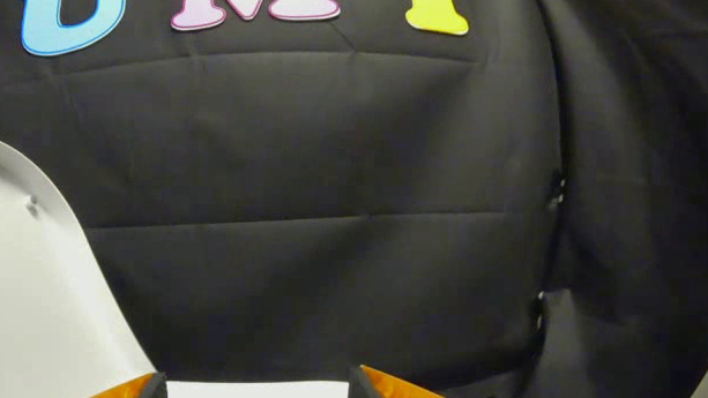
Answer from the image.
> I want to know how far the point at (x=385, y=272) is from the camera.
Approximately 770 mm
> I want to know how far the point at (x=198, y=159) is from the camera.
Approximately 663 mm
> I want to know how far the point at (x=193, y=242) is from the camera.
Approximately 666 mm
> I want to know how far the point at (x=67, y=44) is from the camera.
Approximately 573 mm
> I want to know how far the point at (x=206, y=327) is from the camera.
Approximately 679 mm
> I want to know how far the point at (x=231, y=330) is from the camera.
Approximately 693 mm
